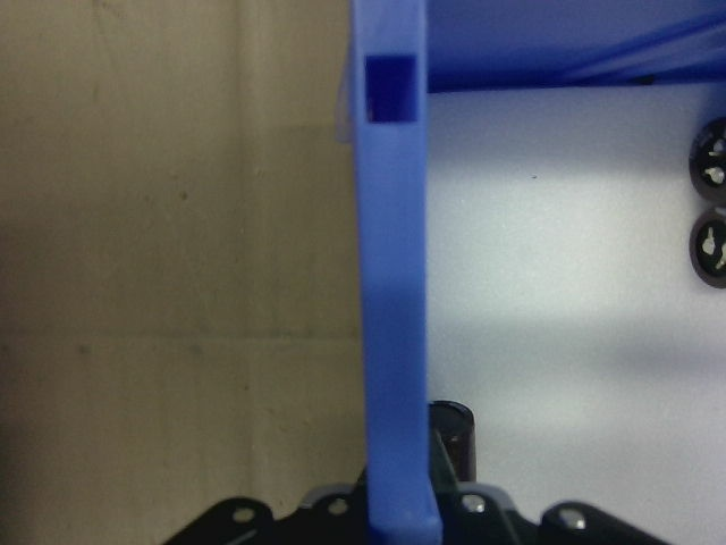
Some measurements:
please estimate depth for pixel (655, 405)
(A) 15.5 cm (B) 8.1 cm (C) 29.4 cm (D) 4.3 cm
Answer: (C)
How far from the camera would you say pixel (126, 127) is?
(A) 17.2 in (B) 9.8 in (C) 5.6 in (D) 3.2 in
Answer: (B)
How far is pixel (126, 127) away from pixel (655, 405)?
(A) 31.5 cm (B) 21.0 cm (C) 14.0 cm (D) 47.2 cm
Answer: (A)
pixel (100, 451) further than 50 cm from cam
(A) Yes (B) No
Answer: (B)
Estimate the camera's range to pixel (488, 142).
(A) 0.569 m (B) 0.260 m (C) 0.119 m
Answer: (B)
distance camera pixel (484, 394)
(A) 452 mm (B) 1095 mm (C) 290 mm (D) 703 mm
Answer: (C)
